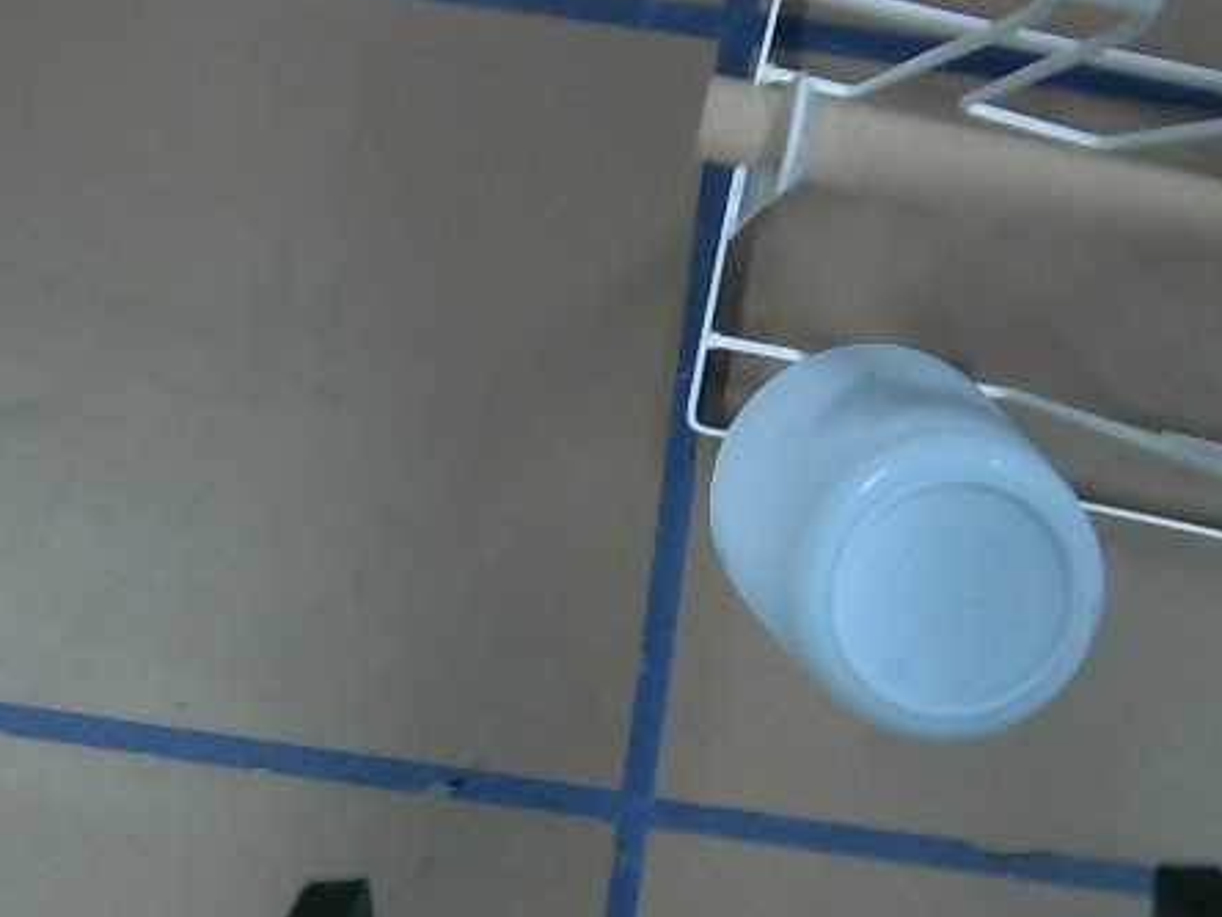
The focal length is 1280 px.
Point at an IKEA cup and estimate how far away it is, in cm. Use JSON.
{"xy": [895, 532], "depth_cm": 22.4}
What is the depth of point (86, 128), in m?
0.378
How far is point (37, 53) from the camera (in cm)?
37.6
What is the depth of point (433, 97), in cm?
37.6
